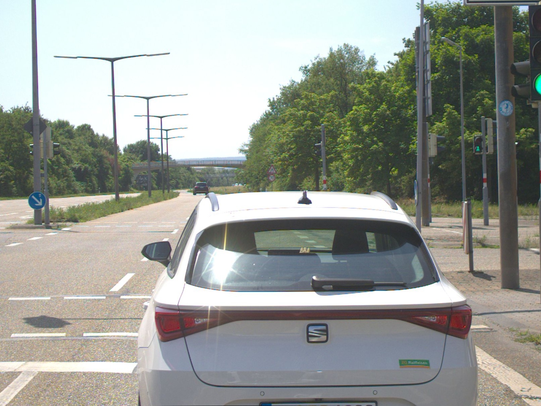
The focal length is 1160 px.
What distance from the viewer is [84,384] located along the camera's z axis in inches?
346

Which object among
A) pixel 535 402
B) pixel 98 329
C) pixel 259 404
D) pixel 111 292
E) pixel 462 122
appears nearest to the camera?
pixel 259 404

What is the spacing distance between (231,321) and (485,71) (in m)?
55.7

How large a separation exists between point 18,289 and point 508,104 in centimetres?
4530

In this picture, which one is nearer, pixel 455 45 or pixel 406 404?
pixel 406 404

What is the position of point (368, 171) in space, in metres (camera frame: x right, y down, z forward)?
(5.49, -1.79, 65.18)

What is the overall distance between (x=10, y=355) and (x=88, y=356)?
0.67 metres

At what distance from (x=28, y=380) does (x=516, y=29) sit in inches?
2189

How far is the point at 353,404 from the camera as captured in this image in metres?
5.01

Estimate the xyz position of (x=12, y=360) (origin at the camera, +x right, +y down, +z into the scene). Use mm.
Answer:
(-2184, 1326, 9787)

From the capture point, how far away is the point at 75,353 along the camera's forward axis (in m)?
10.2

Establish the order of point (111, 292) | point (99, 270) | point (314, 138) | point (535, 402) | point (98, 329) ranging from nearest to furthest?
point (535, 402)
point (98, 329)
point (111, 292)
point (99, 270)
point (314, 138)

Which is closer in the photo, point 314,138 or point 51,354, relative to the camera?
point 51,354

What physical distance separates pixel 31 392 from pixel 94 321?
4.15m

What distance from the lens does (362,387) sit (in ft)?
16.3

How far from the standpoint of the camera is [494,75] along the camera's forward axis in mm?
66831

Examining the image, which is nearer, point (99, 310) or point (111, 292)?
point (99, 310)

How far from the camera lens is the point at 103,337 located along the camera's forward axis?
1136cm

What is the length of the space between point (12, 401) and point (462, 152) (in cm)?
5276

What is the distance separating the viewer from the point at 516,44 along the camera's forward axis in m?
59.4

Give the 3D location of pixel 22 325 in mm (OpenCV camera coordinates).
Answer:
(-2605, 1282, 12132)

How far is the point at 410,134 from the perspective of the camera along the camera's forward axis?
2463 inches

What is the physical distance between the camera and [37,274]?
61.8 ft
